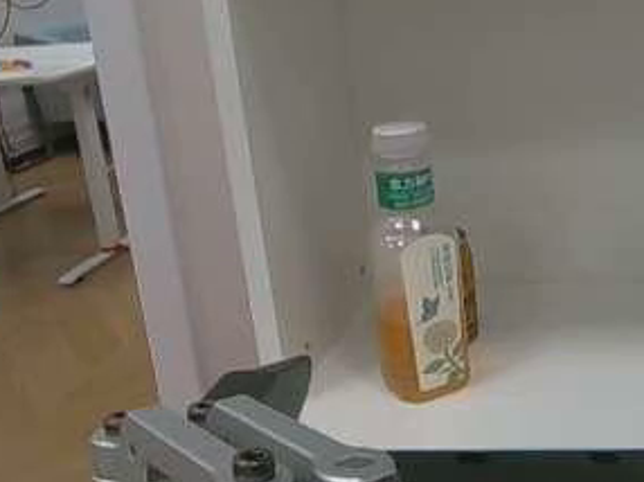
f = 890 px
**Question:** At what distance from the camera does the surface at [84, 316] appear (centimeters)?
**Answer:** roughly 294.2 centimeters

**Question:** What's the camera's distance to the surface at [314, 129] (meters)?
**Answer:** roughly 0.722 meters

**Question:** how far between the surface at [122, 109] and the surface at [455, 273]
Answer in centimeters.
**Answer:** roughly 42.7 centimeters

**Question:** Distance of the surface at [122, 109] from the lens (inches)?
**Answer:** roughly 35.5 inches

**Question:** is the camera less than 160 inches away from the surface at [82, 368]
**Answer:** yep

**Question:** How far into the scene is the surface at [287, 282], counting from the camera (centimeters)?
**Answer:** roughly 66.9 centimeters

